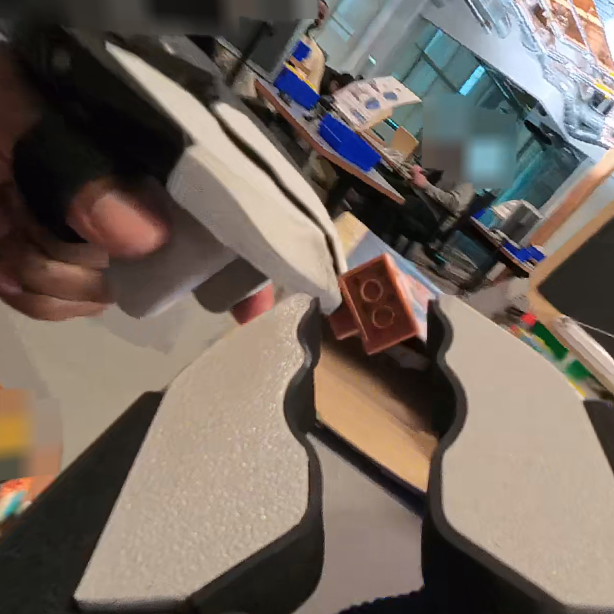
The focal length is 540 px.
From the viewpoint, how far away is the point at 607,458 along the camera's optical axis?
0.08 metres

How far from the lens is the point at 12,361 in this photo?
0.961 feet

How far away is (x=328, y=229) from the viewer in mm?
171

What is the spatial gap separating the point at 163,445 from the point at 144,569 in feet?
0.07

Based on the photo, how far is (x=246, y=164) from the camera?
159 mm

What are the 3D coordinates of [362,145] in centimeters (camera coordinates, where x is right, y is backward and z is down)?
(29.4, -268.0, -78.0)

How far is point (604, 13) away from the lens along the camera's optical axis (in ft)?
13.12

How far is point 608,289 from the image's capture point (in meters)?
0.54

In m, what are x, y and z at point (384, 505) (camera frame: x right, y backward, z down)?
(0.058, -0.380, 0.144)

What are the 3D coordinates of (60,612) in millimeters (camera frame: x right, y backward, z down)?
(-27, -63, 35)

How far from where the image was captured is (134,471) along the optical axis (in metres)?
0.08

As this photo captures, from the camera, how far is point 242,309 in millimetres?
215

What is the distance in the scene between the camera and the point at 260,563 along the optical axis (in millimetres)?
66
